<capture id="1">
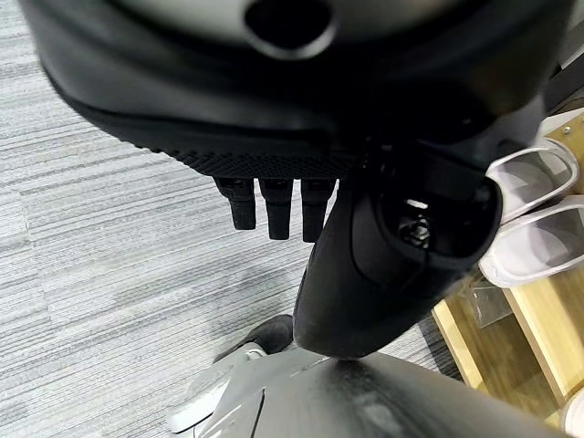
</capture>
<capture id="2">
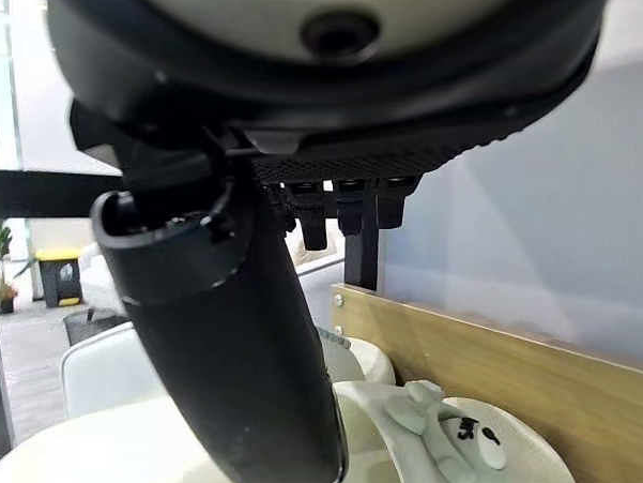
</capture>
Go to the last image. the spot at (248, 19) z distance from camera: 41 mm.
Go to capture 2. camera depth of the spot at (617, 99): 112 mm.
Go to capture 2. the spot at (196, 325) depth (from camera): 58 mm.
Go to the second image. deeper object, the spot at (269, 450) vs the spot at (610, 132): The spot at (610, 132).
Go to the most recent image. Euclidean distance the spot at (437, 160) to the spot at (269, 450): 78 mm.
